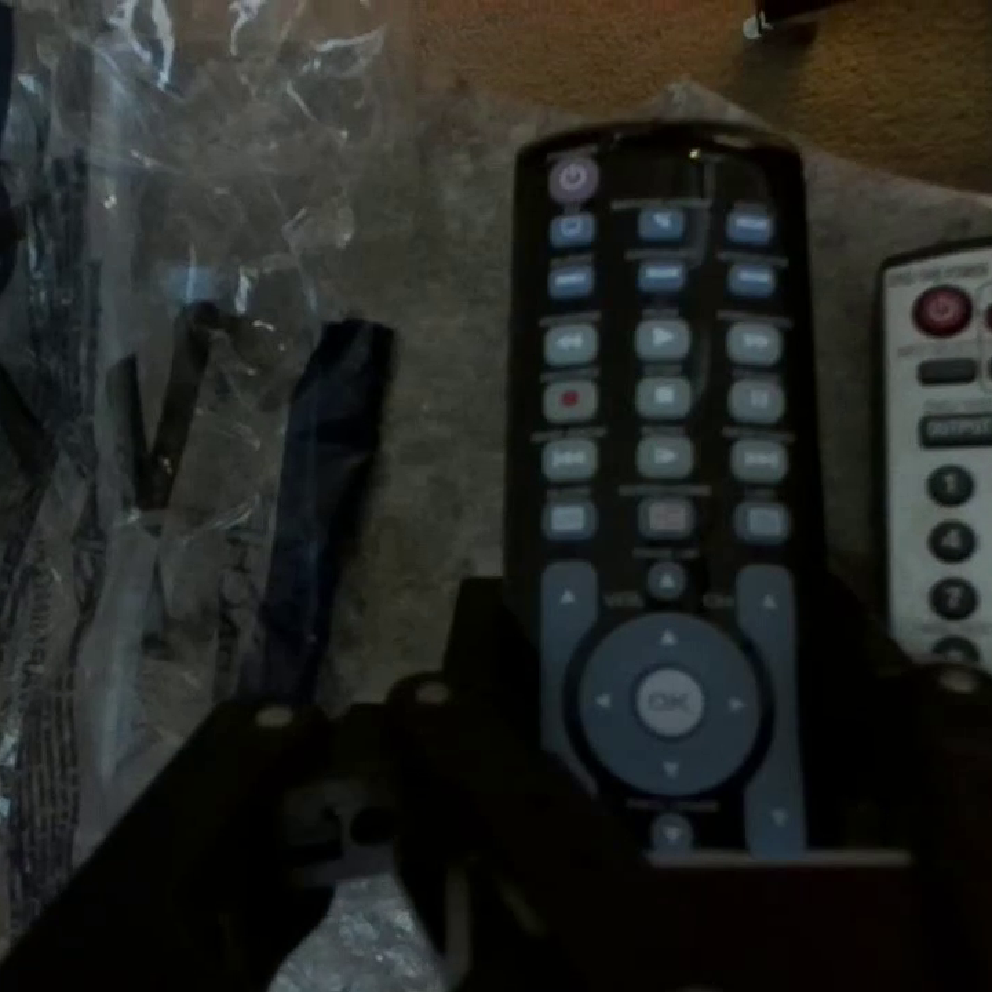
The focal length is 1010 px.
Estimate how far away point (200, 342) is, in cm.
19.6
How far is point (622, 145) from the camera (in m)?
0.154
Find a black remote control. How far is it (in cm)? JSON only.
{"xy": [663, 429], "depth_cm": 14.4}
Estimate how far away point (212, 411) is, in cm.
19.7
